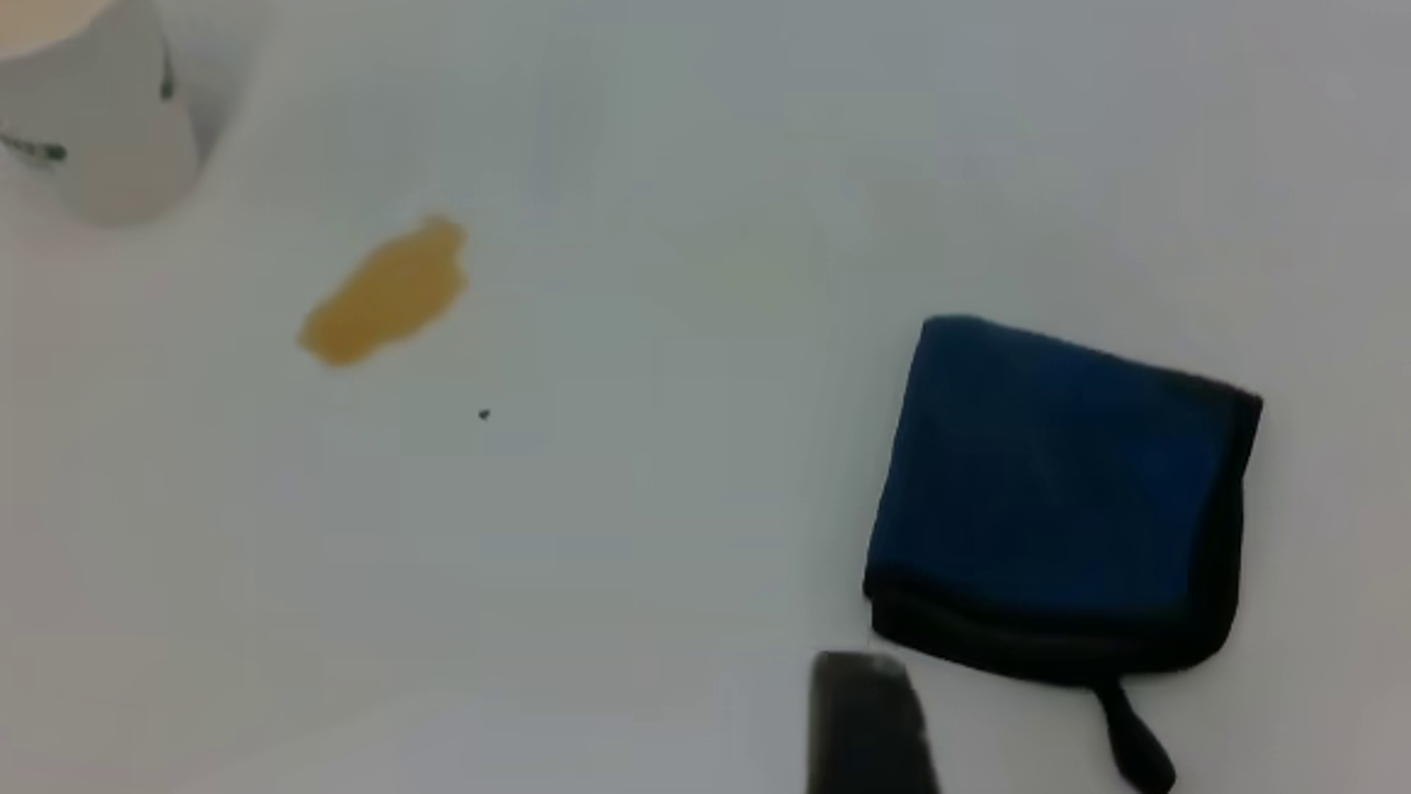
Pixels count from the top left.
### What is the distance between the camera and the stain @ (x=409, y=278)? Answer in centimetres.
56.6

